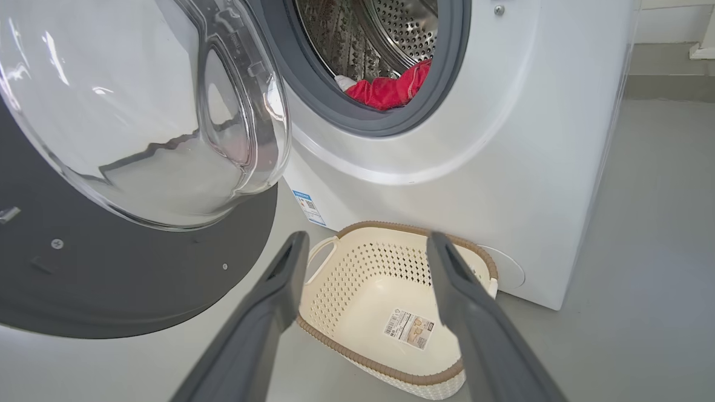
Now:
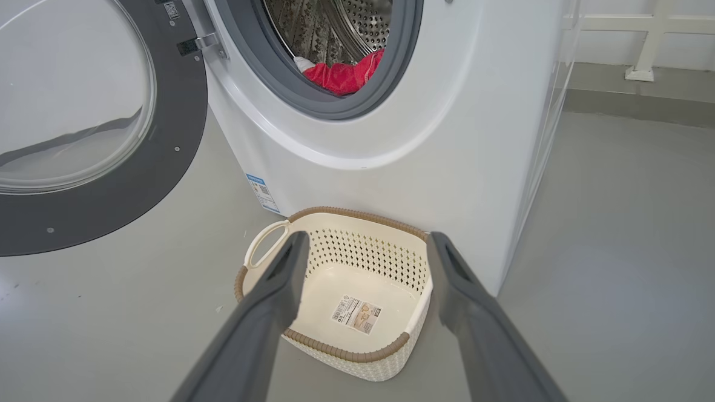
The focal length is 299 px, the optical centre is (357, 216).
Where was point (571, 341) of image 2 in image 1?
[647, 358]
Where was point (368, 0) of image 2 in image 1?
[403, 8]
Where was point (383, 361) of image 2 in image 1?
[442, 384]
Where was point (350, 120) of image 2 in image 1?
[396, 135]
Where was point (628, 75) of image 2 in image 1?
[693, 54]
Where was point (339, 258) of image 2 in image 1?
[387, 270]
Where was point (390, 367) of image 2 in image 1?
[449, 388]
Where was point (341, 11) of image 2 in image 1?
[376, 23]
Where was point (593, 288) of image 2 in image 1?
[670, 298]
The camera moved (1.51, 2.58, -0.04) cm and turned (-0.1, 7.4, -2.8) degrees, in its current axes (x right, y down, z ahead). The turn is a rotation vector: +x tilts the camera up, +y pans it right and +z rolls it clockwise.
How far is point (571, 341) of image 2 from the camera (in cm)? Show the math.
In image 1: (647, 358)
Lens distortion: too large to triangulate
Estimated depth ~ 45.5 cm
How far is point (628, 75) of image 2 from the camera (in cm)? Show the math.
In image 1: (693, 54)
Lens distortion: too large to triangulate
Estimated depth ~ 89.7 cm
